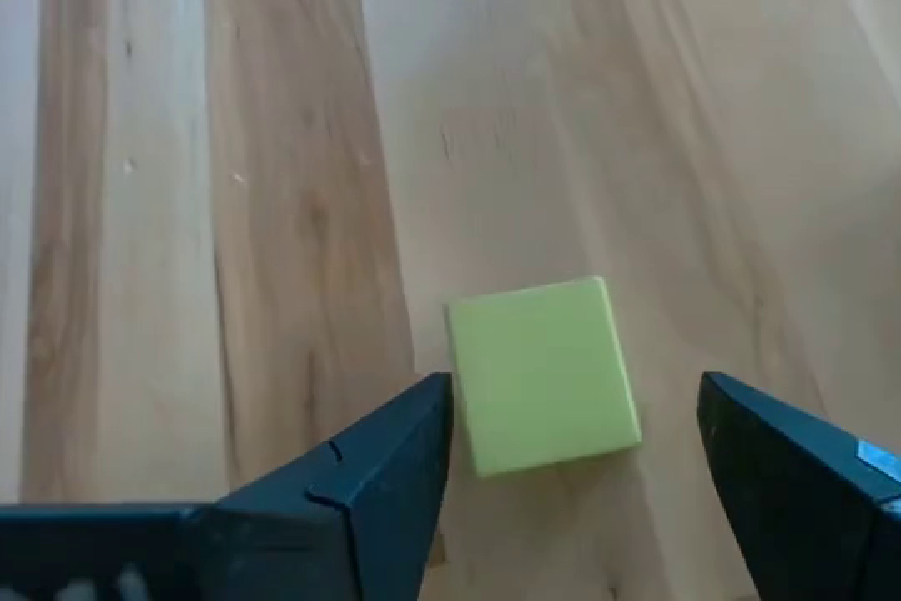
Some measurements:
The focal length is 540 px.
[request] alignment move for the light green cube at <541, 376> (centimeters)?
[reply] 0.9 centimeters left and 1.0 centimeters up in the end effector's frame.
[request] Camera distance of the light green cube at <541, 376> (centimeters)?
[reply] 9.4 centimeters or so.
